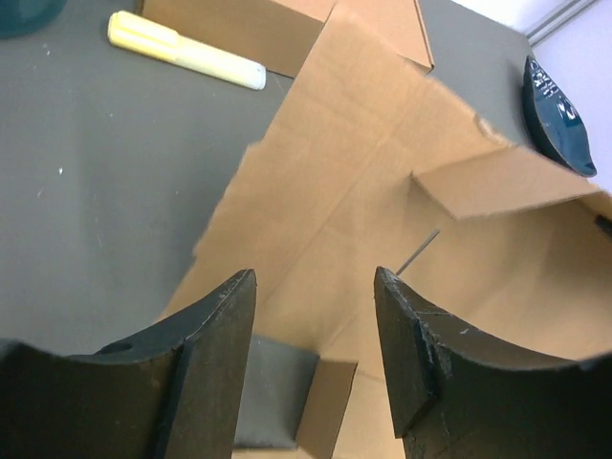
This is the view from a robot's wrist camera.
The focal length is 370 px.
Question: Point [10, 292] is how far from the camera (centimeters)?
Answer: about 19.1 cm

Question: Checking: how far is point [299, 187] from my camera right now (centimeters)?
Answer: about 18.1 cm

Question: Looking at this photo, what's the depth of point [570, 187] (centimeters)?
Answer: about 15.5 cm

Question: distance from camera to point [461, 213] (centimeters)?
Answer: about 16.3 cm

